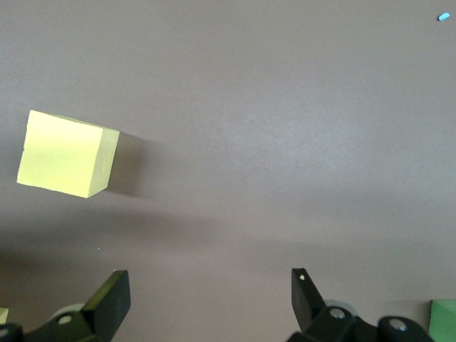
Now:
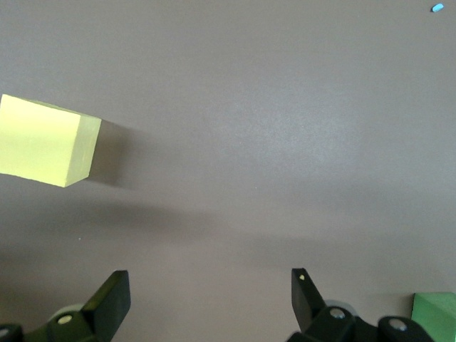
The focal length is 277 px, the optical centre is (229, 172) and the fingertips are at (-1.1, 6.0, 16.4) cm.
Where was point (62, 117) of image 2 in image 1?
[85, 131]
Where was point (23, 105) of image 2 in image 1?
[49, 120]
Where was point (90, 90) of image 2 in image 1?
[108, 103]
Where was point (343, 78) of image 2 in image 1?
[353, 87]
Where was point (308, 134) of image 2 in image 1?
[320, 142]
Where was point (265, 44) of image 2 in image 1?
[276, 55]
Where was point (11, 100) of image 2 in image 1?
[37, 115]
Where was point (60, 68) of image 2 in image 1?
[81, 84]
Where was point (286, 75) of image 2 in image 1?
[298, 85]
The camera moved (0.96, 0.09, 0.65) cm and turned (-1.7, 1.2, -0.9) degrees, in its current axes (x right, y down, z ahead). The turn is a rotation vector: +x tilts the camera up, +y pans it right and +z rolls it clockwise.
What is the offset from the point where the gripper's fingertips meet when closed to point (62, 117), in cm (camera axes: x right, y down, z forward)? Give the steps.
In image 1: (85, 131)
Lens distortion: small
Without the rotation = (85, 131) rotated by (1.7, -1.2, 0.9) degrees = (78, 120)
Shift in x = 78 - 62 = 16 px
Pixels from centre = 78 - 229 = -151 px
Depth = (focal length · move right - pixels from centre · move ahead) / shift = (277 · 0.96 - (-151) · 0.65) / 16 = (265.92 - (-98.15)) / 16 = 364.07 / 16 = 22.8 cm
Right of the camera ≈ -14.0 cm
Down from the camera ≈ -4.6 cm
Offset = (right, down, depth) - fingertips = (-14.0, -4.6, 22.8) - (-1.1, 6.0, 16.4) = (-12.9, -10.6, 6.4) cm
Would the fingertips close on that exact spot? no
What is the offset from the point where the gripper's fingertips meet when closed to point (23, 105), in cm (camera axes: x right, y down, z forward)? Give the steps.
In image 1: (49, 120)
Lens distortion: small
Without the rotation = (49, 120) rotated by (1.7, -1.2, 0.9) degrees = (40, 108)
Shift in x = 40 - 23 = 17 px
Pixels from centre = 40 - 229 = -189 px
Depth = (focal length · move right - pixels from centre · move ahead) / shift = (277 · 0.96 - (-189) · 0.65) / 17 = (265.92 - (-122.85)) / 17 = 388.77 / 17 = 22.9 cm
Right of the camera ≈ -17.3 cm
Down from the camera ≈ -5.6 cm
Offset = (right, down, depth) - fingertips = (-17.3, -5.6, 22.9) - (-1.1, 6.0, 16.4) = (-16.2, -11.6, 6.5) cm
Would the fingertips close on that exact spot? no
